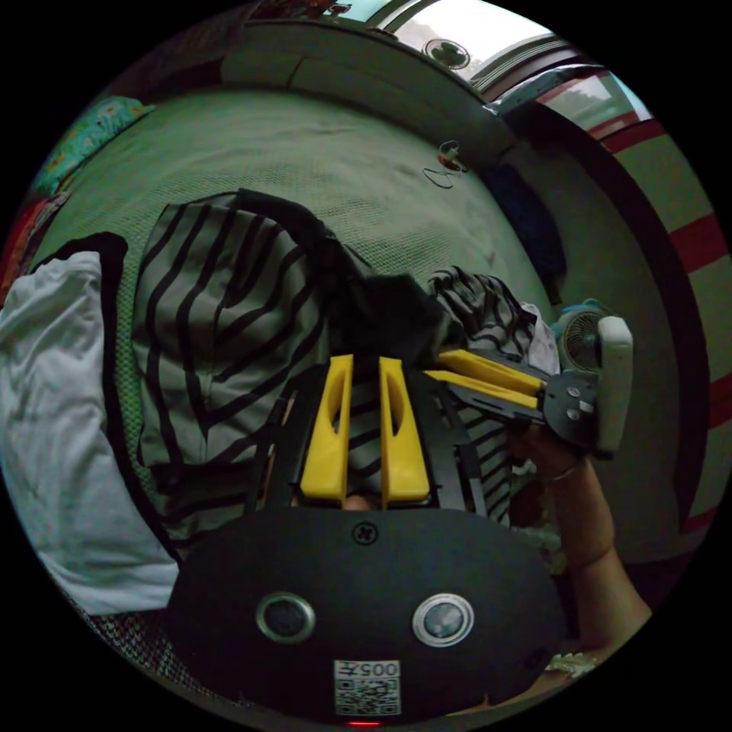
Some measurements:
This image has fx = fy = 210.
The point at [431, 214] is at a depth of 426 mm.
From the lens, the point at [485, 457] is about 321 mm away.
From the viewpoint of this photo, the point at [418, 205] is 414 mm away.
